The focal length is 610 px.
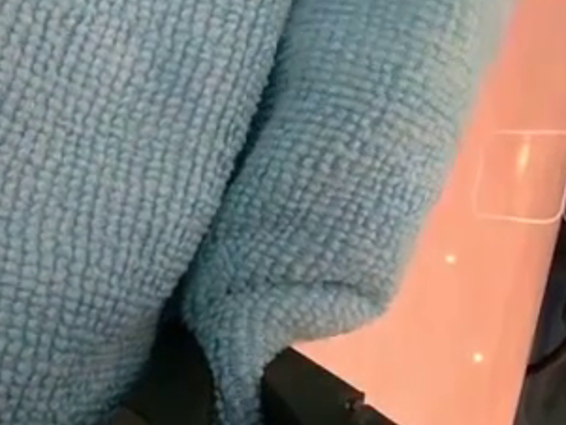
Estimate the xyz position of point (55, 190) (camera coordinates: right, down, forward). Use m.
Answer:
(-0.032, -0.003, 0.082)

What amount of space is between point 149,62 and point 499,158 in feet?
0.60

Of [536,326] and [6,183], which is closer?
[6,183]

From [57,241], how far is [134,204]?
13 mm

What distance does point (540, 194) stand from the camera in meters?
0.28

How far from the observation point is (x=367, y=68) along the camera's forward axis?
10.5cm

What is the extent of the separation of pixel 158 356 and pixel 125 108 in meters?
0.04

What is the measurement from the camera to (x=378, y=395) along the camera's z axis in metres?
0.20

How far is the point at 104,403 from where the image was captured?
0.09 meters

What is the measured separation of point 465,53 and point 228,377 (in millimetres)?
69

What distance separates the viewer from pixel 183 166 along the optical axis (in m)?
0.10

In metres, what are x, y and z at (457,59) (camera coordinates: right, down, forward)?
(0.028, -0.026, 0.112)

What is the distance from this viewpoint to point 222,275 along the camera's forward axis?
9.7 cm

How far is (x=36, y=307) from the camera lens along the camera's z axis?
3.11 inches

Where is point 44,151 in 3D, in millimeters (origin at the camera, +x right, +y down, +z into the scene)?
(-33, -9, 81)

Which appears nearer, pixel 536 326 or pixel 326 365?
pixel 326 365

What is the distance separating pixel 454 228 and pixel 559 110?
99 millimetres

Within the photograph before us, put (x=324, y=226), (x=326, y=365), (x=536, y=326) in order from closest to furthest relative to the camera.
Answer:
(x=324, y=226), (x=326, y=365), (x=536, y=326)

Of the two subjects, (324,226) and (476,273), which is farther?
(476,273)

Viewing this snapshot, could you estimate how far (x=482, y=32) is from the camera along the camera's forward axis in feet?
0.38

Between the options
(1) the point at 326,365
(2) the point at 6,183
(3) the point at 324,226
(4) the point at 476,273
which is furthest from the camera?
(4) the point at 476,273

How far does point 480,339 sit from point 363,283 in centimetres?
17.2

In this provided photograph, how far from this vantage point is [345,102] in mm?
103
